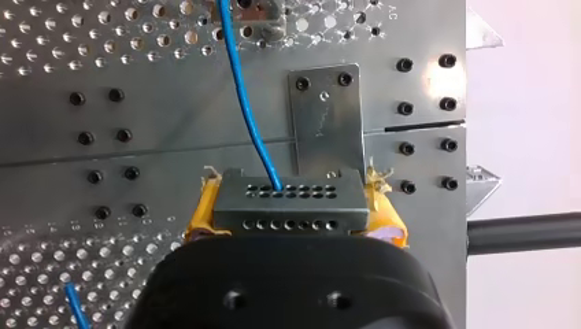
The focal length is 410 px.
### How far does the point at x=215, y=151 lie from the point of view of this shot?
0.317 metres

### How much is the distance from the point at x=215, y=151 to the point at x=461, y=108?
0.184 metres

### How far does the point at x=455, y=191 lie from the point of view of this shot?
0.315 metres

